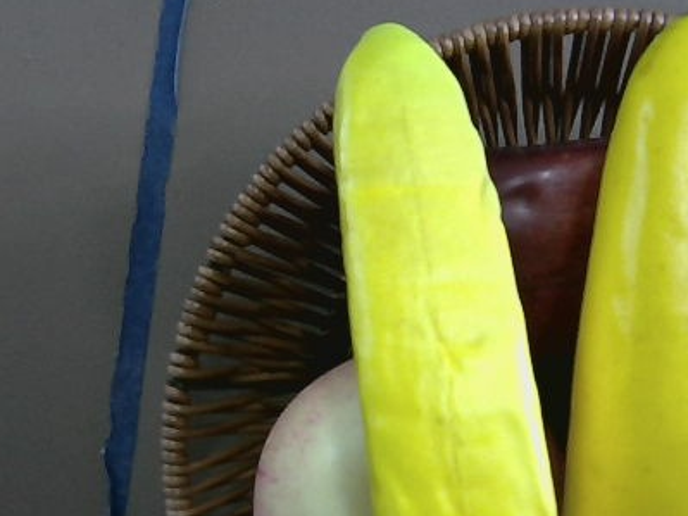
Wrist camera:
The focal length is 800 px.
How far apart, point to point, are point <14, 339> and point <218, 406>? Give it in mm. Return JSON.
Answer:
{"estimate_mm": 84}
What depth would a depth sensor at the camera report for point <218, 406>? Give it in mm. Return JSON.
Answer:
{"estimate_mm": 225}
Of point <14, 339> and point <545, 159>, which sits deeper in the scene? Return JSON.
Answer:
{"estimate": "point <14, 339>"}
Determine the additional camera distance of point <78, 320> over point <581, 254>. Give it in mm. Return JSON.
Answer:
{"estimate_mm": 77}
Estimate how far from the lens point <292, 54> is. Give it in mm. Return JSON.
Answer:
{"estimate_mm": 259}
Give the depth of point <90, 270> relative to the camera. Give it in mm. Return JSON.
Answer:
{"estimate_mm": 263}
